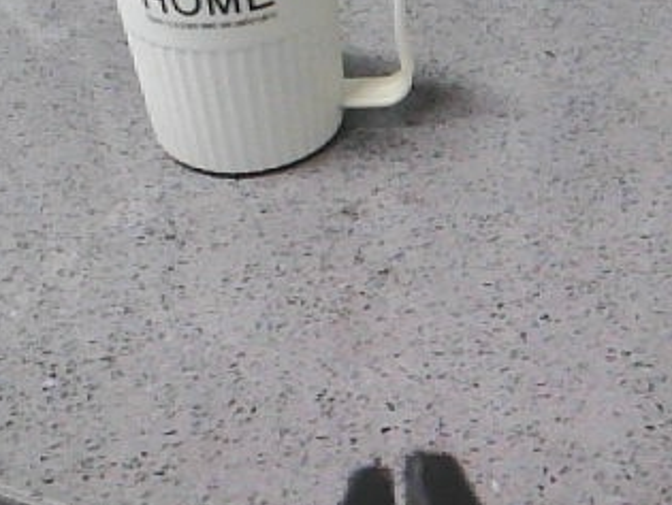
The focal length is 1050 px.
Taking depth into account, point <530, 437> and point <56, 226> are 0.19 m apart.
The z-distance from the camera to point <562, 495> is 0.28 m.
The z-distance from the camera to point <530, 437> is 0.29 m.
The direct distance between point <562, 495> and point <229, 43> works out to 0.18 m.
The 3D distance between point <534, 152> and point <152, 62> comes to 0.14 m.
